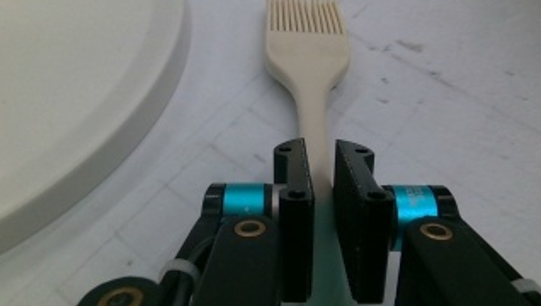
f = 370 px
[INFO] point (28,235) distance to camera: 10.2 cm.
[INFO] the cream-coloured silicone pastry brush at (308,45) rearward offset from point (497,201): 2.1 cm.
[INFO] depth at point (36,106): 11.4 cm.
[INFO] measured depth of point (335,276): 8.7 cm.
